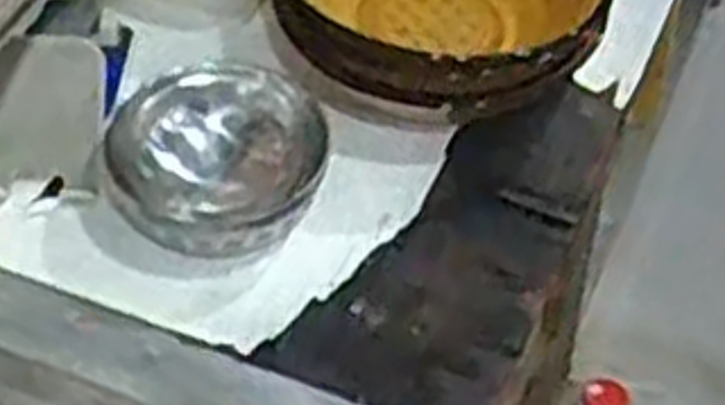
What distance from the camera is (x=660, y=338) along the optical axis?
65.44 inches

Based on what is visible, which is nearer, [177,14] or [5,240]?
[5,240]

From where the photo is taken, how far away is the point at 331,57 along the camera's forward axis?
0.797 m

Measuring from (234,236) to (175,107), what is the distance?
0.086 metres

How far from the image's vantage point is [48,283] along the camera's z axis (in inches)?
30.92

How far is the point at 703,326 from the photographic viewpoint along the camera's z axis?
1650mm

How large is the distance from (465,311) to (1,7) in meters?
0.318

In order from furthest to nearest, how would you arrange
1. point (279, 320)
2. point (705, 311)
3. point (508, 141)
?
point (705, 311)
point (508, 141)
point (279, 320)

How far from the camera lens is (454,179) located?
0.815m

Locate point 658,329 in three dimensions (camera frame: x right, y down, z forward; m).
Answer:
(0.337, 0.145, 1.657)

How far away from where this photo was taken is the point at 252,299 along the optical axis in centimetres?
77.0

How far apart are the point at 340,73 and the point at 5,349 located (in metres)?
0.226

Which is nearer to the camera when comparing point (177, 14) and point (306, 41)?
point (306, 41)

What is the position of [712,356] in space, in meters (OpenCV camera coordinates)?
(0.401, 0.177, 1.661)

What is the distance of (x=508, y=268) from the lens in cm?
79.6

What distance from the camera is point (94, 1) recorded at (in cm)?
91.1

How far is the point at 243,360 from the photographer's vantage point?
29.65 inches

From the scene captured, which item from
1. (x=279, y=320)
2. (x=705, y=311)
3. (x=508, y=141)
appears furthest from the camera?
(x=705, y=311)

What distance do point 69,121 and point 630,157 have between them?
0.932 m

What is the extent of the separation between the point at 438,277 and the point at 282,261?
0.274 feet

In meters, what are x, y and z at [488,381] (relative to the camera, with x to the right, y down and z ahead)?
(0.066, 0.094, 0.769)

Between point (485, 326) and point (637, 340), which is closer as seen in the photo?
point (485, 326)

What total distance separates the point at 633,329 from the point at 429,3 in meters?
0.869
